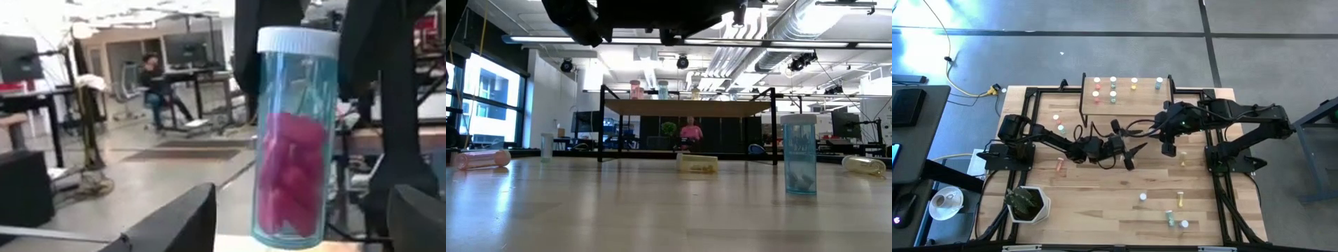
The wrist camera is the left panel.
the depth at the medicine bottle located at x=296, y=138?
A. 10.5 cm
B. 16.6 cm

A

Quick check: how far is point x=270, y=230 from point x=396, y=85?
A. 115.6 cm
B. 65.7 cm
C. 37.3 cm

C

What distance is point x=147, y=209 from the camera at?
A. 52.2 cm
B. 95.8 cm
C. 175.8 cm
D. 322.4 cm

D

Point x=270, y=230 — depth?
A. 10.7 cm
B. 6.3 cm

A

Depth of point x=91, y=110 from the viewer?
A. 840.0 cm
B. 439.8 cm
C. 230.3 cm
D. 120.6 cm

B

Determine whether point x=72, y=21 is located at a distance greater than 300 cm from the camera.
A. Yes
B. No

A

